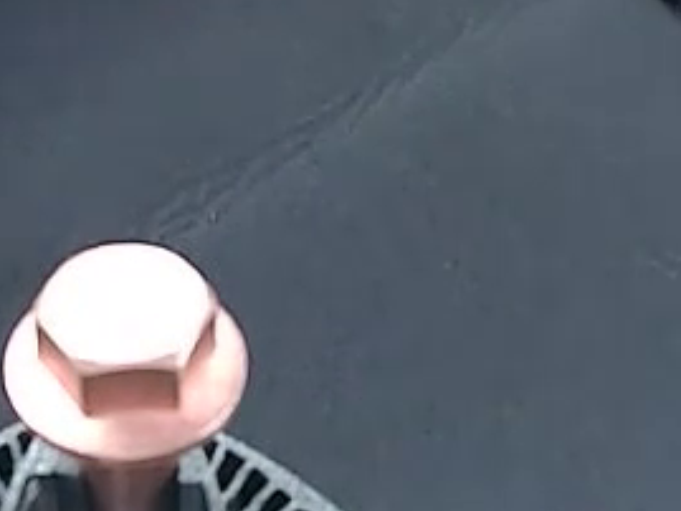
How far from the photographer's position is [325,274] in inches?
17.16

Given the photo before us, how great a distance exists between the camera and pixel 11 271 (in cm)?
38.6

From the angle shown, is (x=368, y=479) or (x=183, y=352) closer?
(x=183, y=352)

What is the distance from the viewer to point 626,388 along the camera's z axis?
17.64 inches

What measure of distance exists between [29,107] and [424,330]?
0.582 feet

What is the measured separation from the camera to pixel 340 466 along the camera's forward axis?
0.38 m

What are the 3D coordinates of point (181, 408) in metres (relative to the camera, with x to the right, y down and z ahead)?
(-0.015, 0.014, 0.104)

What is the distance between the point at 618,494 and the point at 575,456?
0.02 m

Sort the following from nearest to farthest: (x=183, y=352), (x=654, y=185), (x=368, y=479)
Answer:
(x=183, y=352) → (x=368, y=479) → (x=654, y=185)

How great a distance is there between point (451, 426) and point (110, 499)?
0.30 metres

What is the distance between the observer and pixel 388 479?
0.38 meters

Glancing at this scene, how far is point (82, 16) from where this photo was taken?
493 mm

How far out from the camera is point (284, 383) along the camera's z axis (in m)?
0.39

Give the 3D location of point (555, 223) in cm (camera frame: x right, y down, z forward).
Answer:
(9.2, -1.4, 50.2)

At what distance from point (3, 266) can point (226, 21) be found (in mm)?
188

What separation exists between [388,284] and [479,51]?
0.18m

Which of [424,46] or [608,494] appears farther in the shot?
[424,46]

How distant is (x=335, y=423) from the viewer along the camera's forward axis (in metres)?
0.39

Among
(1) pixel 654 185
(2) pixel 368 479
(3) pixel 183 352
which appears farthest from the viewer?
(1) pixel 654 185

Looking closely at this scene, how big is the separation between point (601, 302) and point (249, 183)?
5.98 inches

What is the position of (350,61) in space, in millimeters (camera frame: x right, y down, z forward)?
(4, -90, 534)

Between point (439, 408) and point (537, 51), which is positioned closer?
point (439, 408)

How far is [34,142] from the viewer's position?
17.02 inches
